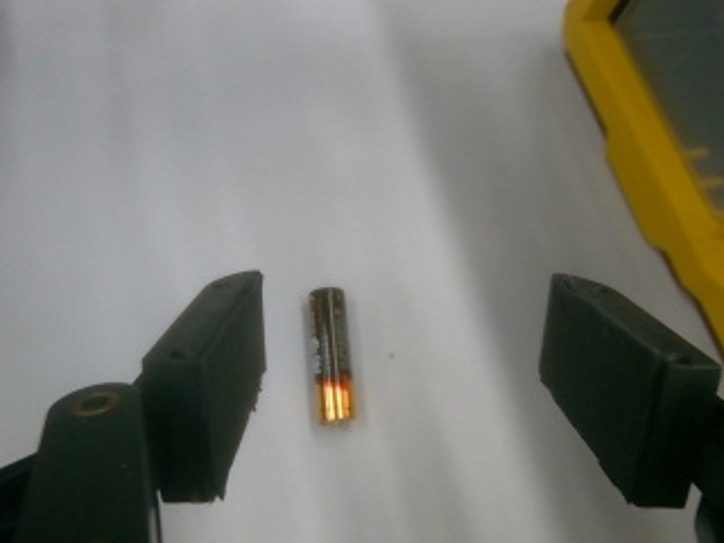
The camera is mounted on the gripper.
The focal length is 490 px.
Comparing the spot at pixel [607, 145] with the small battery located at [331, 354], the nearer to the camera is the small battery located at [331, 354].
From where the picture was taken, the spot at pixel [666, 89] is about 8.6 inches away.
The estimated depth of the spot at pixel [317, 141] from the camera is 8.7 inches.
